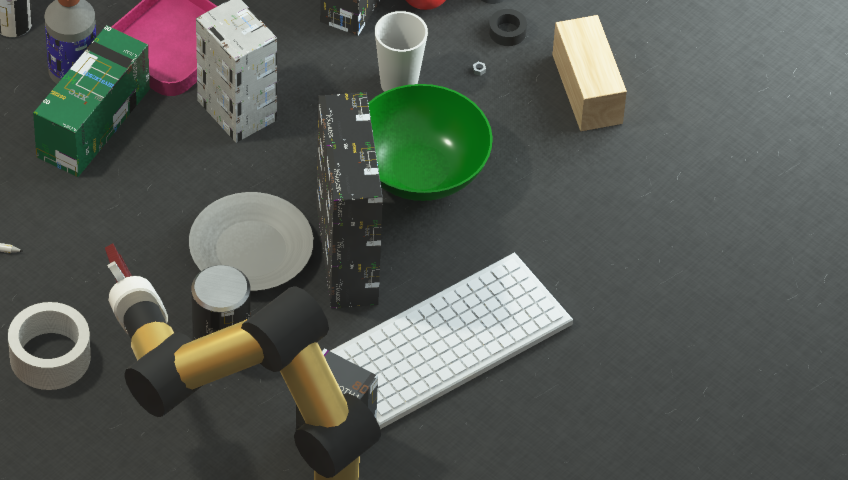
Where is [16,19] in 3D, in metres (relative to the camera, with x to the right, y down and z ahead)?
(-0.548, -0.296, 5.270)

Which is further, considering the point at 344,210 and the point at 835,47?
the point at 835,47

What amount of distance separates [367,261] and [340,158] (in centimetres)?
14.9

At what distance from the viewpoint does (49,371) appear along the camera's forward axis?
491.7 centimetres

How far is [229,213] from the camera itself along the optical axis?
511.6 cm

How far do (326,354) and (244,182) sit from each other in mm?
405

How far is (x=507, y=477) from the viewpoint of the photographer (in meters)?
4.889

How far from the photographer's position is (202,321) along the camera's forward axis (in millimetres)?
4928

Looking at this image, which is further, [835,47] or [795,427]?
[835,47]

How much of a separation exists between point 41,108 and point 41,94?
0.139 m

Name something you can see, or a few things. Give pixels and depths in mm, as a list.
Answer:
- can (219, 299): 4906 mm

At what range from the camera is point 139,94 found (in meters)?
5.228

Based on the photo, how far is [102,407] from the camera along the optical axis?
493.4 centimetres

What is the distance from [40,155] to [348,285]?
0.472 meters

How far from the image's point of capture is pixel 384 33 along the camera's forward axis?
5223mm

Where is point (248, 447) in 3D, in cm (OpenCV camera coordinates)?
(-22.0, 26.0, 490.4)

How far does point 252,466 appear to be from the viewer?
4.887 m
